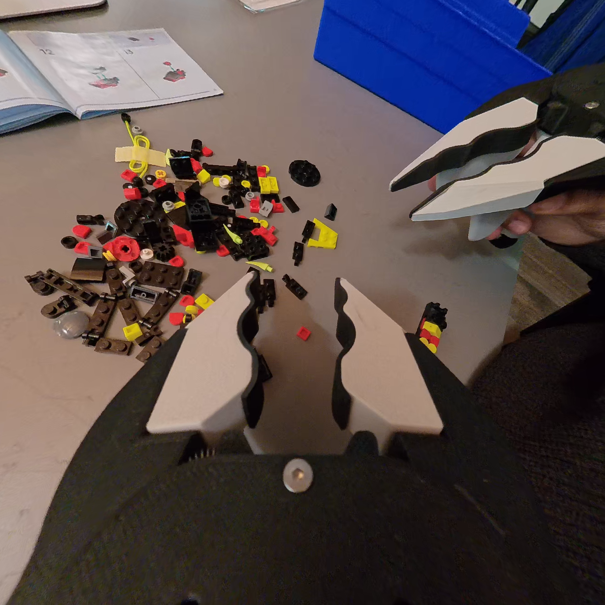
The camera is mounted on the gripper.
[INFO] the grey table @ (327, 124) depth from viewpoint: 30 cm
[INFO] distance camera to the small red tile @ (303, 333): 18 cm
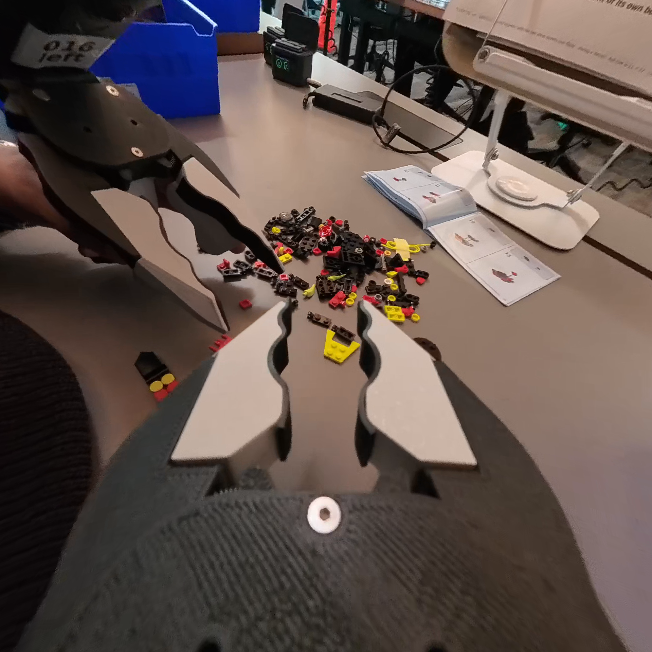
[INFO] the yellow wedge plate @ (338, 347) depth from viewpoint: 23 cm
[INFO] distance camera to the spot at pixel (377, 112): 49 cm
